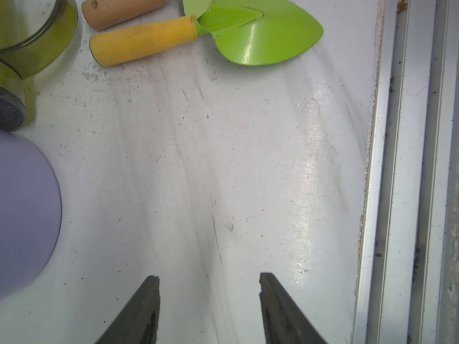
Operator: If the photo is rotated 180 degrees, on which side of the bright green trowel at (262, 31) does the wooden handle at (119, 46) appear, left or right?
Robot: Right
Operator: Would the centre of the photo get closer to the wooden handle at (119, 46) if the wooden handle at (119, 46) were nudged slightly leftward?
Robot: No
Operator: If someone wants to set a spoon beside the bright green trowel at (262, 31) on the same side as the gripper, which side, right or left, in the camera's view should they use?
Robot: Left
